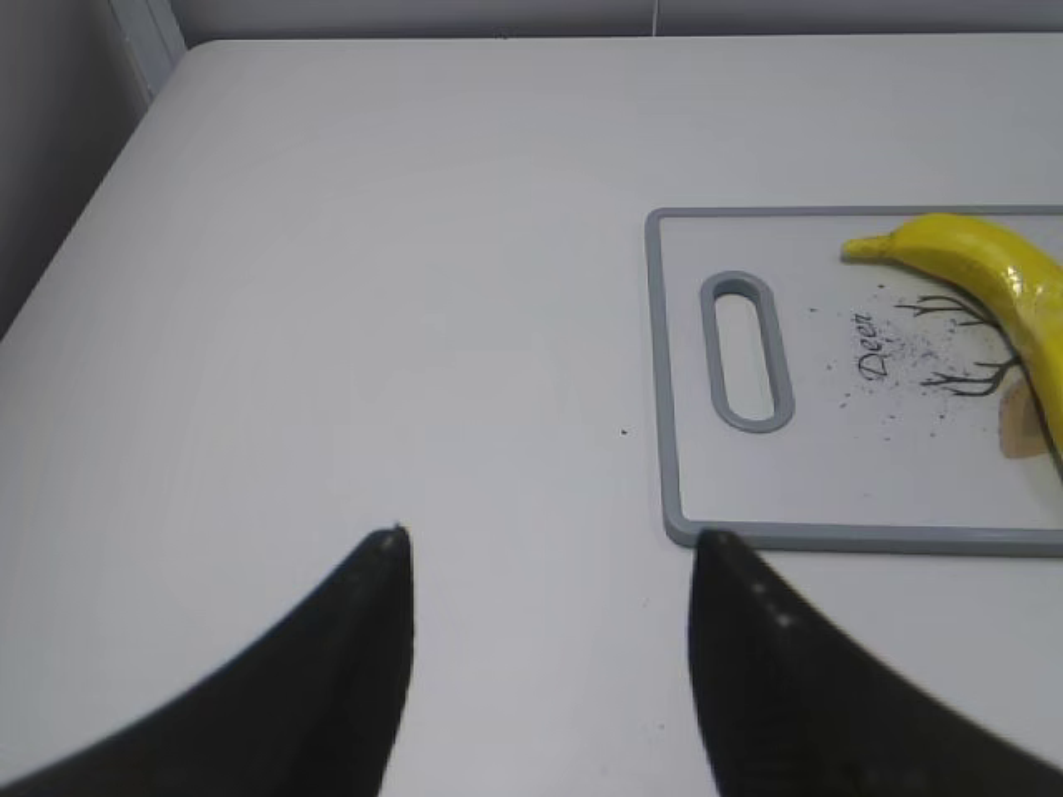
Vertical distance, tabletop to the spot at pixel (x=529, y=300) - 0.0 centimetres.
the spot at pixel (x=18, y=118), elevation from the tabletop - 3.5 centimetres.
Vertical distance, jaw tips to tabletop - 22.2 centimetres.
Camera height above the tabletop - 33.5 centimetres.
